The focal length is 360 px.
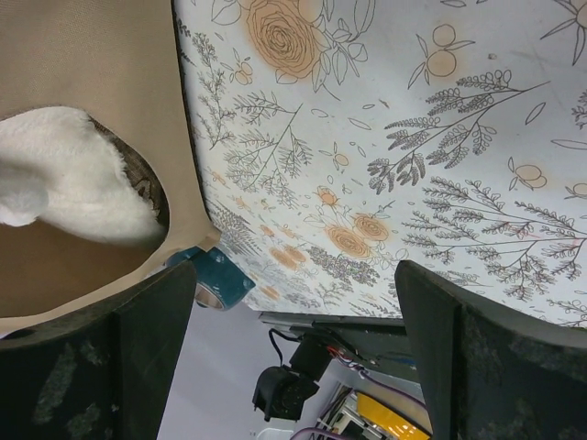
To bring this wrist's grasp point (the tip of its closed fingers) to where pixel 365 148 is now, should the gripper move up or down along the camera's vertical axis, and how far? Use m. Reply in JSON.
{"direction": "up", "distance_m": 0.061}

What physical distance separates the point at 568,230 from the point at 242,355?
842 mm

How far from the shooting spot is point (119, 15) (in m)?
0.166

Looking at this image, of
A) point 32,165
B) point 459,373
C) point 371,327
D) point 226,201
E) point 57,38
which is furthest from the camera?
point 371,327

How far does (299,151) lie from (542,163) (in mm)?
137

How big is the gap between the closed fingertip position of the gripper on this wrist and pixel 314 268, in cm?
24.7

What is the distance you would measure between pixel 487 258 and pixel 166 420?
832mm

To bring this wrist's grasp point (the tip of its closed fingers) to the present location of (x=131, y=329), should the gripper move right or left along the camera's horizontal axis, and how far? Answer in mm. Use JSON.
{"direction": "left", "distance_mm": 42}

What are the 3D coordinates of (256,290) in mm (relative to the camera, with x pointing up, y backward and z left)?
(-121, -657, 74)

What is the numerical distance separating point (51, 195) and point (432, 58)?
0.313 m

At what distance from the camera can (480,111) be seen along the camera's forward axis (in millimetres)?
142

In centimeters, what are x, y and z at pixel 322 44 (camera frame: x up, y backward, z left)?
(8.1, -16.1, -1.1)

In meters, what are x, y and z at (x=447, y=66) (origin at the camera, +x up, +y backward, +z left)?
(0.060, -0.135, -0.057)

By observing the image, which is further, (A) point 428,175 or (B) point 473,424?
(A) point 428,175

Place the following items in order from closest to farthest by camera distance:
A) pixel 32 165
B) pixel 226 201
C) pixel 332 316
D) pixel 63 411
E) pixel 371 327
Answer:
pixel 63 411 < pixel 32 165 < pixel 226 201 < pixel 371 327 < pixel 332 316

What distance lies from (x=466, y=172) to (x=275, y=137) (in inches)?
4.83

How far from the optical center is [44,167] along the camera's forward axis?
274 mm

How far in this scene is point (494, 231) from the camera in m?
0.189

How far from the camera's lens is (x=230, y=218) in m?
0.426

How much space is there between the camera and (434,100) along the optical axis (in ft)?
0.493

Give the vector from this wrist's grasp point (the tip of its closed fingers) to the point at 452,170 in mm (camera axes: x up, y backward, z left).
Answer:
(46, -24, -77)

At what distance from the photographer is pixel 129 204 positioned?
0.355 m

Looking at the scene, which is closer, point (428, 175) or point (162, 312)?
point (162, 312)

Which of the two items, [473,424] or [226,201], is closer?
[473,424]

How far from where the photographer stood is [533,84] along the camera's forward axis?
12.3 cm

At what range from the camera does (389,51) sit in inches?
5.70

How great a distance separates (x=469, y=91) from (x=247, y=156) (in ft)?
0.591
